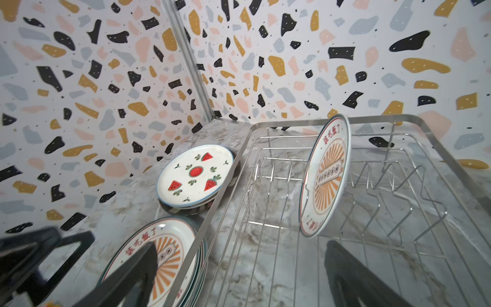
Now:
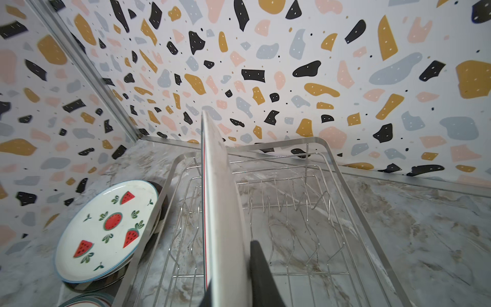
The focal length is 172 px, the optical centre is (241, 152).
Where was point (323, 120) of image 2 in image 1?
[420, 103]
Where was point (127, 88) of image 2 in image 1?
[214, 72]
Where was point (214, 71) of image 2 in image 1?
[299, 51]
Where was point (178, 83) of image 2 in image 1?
[260, 65]
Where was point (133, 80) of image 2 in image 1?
[221, 65]
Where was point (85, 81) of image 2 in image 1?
[184, 66]
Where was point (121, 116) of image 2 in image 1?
[203, 97]
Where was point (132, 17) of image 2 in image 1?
[235, 6]
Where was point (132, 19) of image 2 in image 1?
[234, 9]
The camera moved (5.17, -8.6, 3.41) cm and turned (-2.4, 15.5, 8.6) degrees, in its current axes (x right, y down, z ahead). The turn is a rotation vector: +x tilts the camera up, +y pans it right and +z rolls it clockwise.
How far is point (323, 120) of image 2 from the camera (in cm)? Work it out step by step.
Same point in image 1: (420, 103)
Lens distortion: small
Corrected for the turn = (420, 103) rotated by (2.4, -15.5, -8.6) degrees = (337, 87)
Disparity in y = 87 - 120 = -33 px
Pixels from centre = 87 - 152 = -65 px
Depth = (focal length · move down - pixels from centre · move ahead) / disparity = (172 · (-8.6) - (-65) · 3.41) / (-33) = (-1479.2 - (-221.65)) / (-33) = -1257.55 / (-33) = 38.1 cm
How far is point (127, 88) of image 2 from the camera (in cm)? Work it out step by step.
Same point in image 1: (214, 72)
Lens distortion: small, but non-square pixels can throw off triangulation
Estimated depth ≈ 54.7 cm
